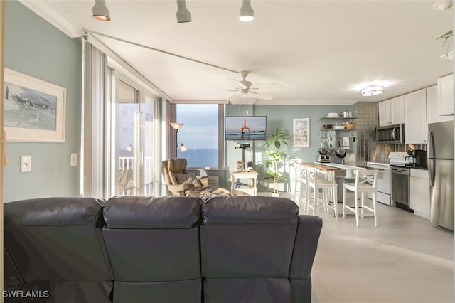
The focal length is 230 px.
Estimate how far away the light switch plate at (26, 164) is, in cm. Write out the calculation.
Opposite edges: (25, 155), (26, 172)
Physical size: about 14.0 cm
Apparent size = sqrt((26 - 25)^2 + (172 - 155)^2) = 17 px
Distance from the camera = focal length * physical size / apparent size = 230 * 14.0 / 17 = 189.4 cm
